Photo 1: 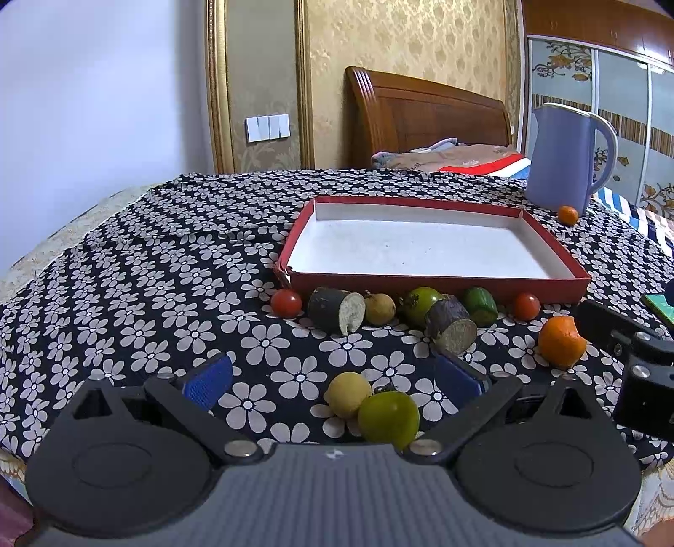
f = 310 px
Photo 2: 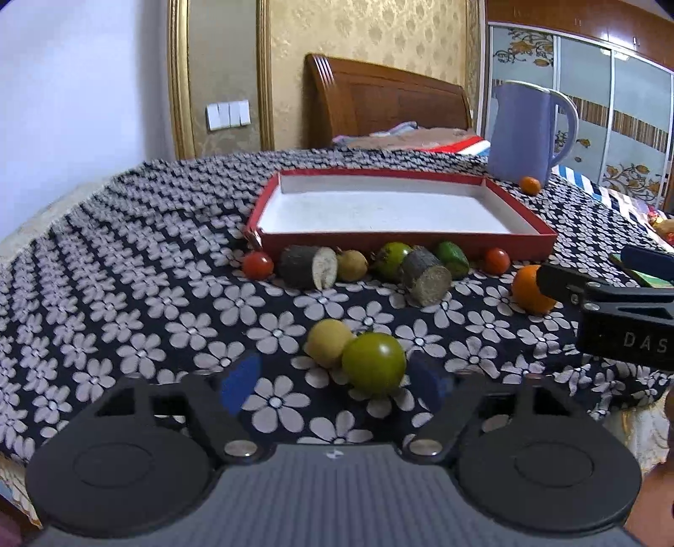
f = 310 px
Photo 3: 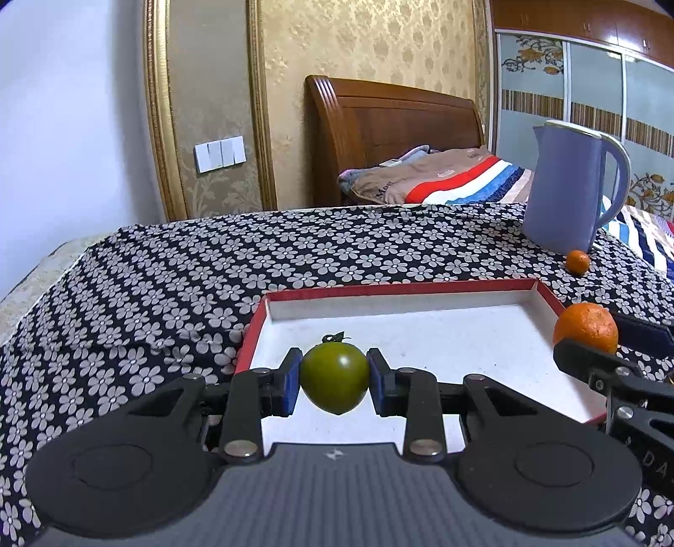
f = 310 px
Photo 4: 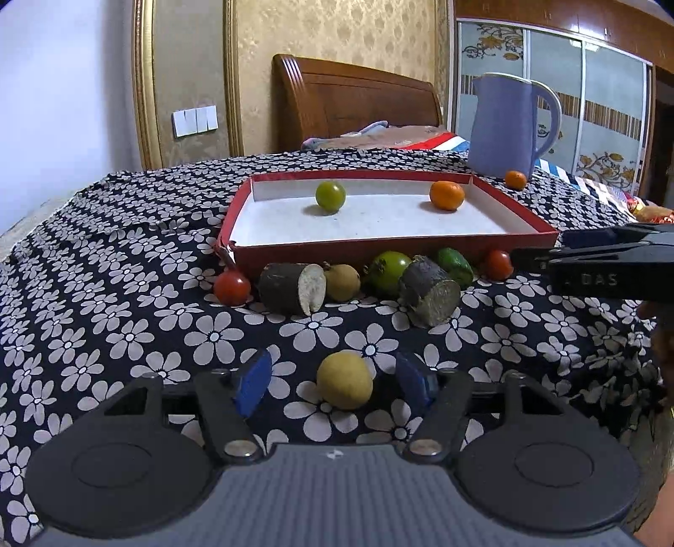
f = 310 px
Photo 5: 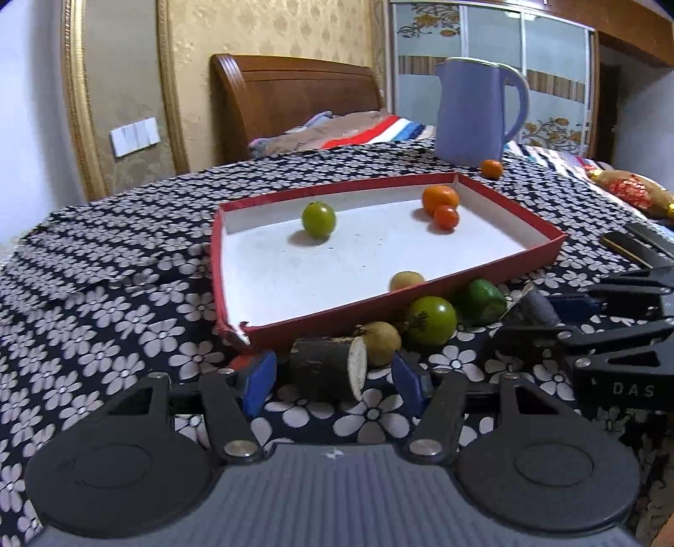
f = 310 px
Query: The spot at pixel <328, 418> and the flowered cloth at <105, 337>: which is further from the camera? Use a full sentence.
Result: In this photo, of the spot at pixel <328, 418> and the flowered cloth at <105, 337>, the more distant one is the flowered cloth at <105, 337>.
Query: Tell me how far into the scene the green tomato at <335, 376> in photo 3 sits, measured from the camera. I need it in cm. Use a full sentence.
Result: In camera coordinates, the green tomato at <335, 376> in photo 3 has a depth of 12.9 centimetres.
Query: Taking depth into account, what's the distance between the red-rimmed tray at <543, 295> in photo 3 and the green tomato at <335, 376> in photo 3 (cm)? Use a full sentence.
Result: In the real scene, the red-rimmed tray at <543, 295> in photo 3 and the green tomato at <335, 376> in photo 3 are separated by 30.1 centimetres, point to point.
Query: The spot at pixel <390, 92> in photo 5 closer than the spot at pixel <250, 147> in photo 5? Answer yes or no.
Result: no
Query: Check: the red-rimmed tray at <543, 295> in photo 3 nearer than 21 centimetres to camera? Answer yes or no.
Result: no
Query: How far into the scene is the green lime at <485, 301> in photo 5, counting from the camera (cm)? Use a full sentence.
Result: The photo places the green lime at <485, 301> in photo 5 at a depth of 20.4 centimetres.
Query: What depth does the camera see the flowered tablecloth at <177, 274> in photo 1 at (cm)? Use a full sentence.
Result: Along the camera's viewing axis, the flowered tablecloth at <177, 274> in photo 1 is 33.8 centimetres out.
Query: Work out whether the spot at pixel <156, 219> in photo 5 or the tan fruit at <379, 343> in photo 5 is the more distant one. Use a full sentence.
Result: Comparing the tan fruit at <379, 343> in photo 5 and the spot at pixel <156, 219> in photo 5, the more distant object is the spot at pixel <156, 219> in photo 5.
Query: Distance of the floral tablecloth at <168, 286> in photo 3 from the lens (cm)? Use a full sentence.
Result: Measured from the camera, the floral tablecloth at <168, 286> in photo 3 is 40.6 centimetres away.
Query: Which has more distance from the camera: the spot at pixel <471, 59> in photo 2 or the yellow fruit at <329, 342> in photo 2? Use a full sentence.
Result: Of the yellow fruit at <329, 342> in photo 2 and the spot at pixel <471, 59> in photo 2, the one with the larger depth is the spot at pixel <471, 59> in photo 2.
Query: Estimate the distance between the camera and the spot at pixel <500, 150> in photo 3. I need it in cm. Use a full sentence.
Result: The distance from the camera to the spot at pixel <500, 150> in photo 3 is 297.9 centimetres.
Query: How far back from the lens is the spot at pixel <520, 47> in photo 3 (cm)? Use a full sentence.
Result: The photo places the spot at pixel <520, 47> in photo 3 at a depth of 226.7 centimetres.
